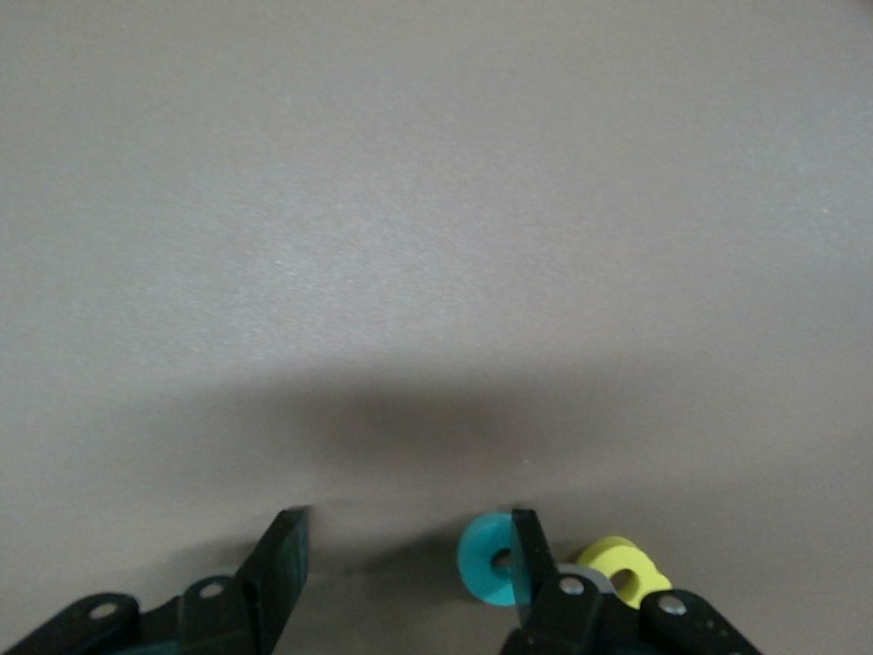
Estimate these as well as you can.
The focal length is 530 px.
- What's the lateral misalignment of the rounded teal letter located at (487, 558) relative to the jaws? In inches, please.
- 1.0 inches to the right
